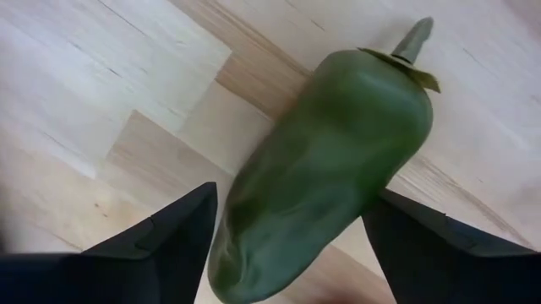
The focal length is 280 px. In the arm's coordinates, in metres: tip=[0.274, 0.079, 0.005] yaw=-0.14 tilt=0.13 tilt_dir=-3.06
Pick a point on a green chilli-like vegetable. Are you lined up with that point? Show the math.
Green chilli-like vegetable: pixel (326, 160)
Where the gripper would land: (296, 197)
Gap right in the picture ≈ 0.009 m
Gap up in the picture ≈ 0.024 m
Picture right, in the arm's axes = (cos(yaw), sin(yaw)) = (cos(-0.14), sin(-0.14)) = (0.990, -0.140)
Picture up, in the arm's axes = (-sin(yaw), cos(yaw)) = (0.140, 0.990)
Move = gap right * picture right + gap up * picture up = 0.009 * (0.990, -0.140) + 0.024 * (0.140, 0.990) = (0.012, 0.022) m
Goal = tip + move = (0.274, 0.079) + (0.012, 0.022) = (0.286, 0.101) m
Length of the move = sqrt(0.012^2 + 0.022^2) = 0.025 m
Lined up (within 0.02 m)? 0.025 >= 0.02, so no
